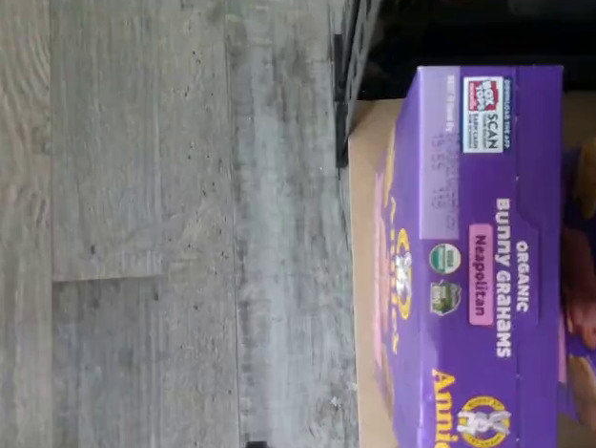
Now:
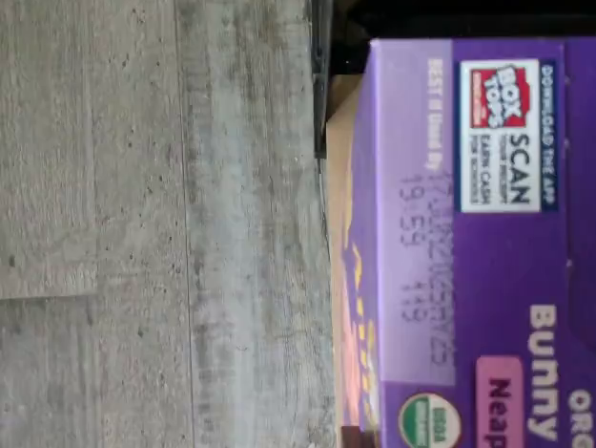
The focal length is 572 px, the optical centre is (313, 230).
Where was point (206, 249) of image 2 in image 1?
[249, 240]
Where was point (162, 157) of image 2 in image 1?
[214, 167]
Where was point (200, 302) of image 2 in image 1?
[244, 282]
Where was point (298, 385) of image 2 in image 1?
[322, 350]
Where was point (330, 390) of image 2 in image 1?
[348, 353]
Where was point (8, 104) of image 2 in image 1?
[92, 125]
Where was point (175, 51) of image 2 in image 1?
[226, 84]
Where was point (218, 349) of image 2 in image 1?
[258, 320]
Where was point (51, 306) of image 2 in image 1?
[124, 285]
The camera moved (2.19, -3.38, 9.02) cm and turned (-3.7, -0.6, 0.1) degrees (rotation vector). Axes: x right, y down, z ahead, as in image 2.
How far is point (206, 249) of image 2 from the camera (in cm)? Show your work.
Same point in image 1: (249, 240)
Lens distortion: small
With the camera's turn undone = (249, 240) rotated by (3.7, 0.6, -0.1) degrees = (255, 203)
Disparity in x = 255 - 206 = 49 px
Pixels from centre = 255 - 313 = -58 px
Depth = (focal length × move right - pixels from centre × move ahead) / disparity = (572 × 2.19 - (-58) × 9.02) / 49 = (1252.68 - (-523.16)) / 49 = 1775.84 / 49 = 36.2 cm
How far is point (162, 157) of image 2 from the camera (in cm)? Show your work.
Same point in image 1: (214, 167)
Lens distortion: small
With the camera's turn undone = (214, 167) rotated by (3.7, 0.6, -0.1) degrees = (219, 130)
Disparity in x = 219 - 162 = 57 px
Pixels from centre = 219 - 313 = -94 px
Depth = (focal length × move right - pixels from centre × move ahead) / disparity = (572 × 2.19 - (-94) × 9.02) / 57 = (1252.68 - (-847.88)) / 57 = 2100.56 / 57 = 36.9 cm
